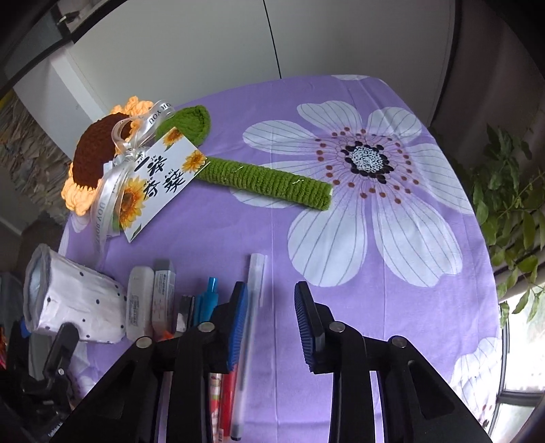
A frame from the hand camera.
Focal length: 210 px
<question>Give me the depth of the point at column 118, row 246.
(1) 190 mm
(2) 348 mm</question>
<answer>(1)</answer>
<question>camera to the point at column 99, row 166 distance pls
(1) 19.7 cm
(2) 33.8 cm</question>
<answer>(1)</answer>
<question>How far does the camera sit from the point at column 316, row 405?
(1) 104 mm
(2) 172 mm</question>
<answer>(1)</answer>
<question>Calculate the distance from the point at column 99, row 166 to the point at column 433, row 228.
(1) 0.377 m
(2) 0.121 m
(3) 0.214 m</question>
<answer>(1)</answer>
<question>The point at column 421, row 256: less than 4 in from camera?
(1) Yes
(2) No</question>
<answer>(2)</answer>
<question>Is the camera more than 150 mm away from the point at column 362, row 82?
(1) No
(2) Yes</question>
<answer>(2)</answer>
